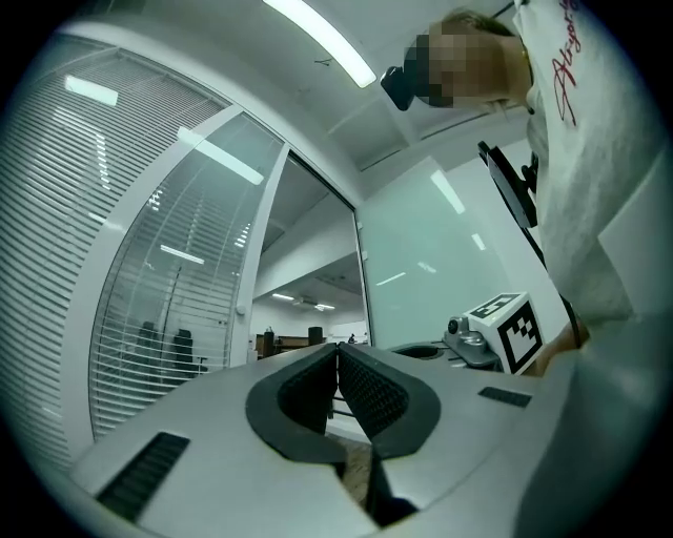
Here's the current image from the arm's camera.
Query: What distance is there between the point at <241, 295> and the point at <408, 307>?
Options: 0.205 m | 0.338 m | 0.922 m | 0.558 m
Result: 0.922 m
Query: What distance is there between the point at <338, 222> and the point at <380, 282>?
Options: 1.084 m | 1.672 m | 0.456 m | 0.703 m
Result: 1.672 m
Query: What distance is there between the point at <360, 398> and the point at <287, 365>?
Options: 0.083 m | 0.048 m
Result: 0.048 m
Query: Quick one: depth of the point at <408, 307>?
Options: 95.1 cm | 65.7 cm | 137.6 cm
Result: 95.1 cm
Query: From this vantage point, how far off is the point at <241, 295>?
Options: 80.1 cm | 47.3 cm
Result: 47.3 cm
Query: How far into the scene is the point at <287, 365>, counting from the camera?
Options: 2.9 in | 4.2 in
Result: 2.9 in
